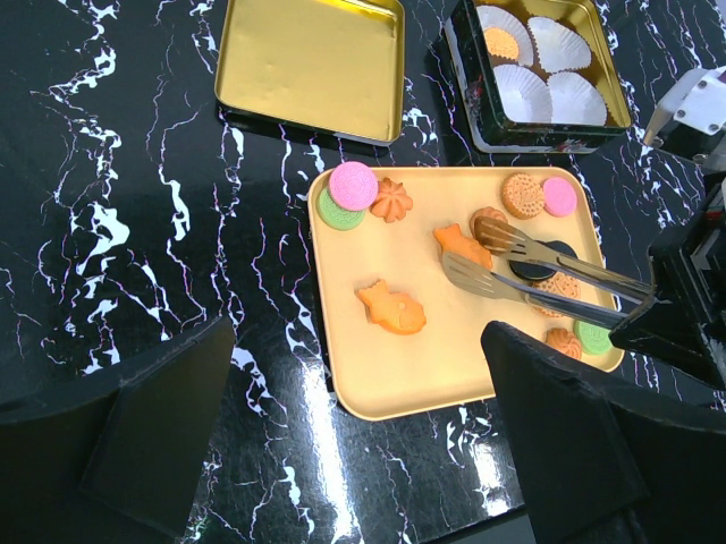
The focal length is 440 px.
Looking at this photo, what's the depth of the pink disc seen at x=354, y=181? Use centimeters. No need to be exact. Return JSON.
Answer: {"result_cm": 39}
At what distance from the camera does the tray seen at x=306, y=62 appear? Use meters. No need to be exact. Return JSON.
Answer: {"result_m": 0.43}
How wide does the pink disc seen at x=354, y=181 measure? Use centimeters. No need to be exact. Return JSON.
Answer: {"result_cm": 4}
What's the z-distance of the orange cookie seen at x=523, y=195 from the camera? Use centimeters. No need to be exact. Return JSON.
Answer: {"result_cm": 45}
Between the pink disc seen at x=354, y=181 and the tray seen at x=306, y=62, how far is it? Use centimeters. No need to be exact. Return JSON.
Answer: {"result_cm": 14}
